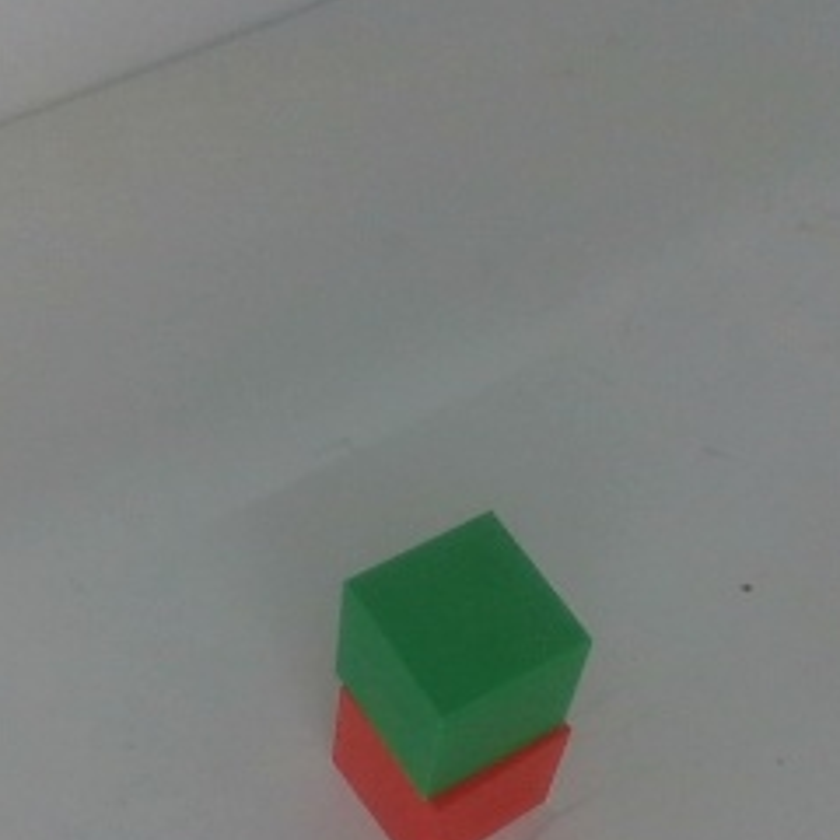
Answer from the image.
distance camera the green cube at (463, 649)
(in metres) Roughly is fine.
about 0.42 metres
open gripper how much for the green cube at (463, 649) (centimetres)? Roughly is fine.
about 6 centimetres
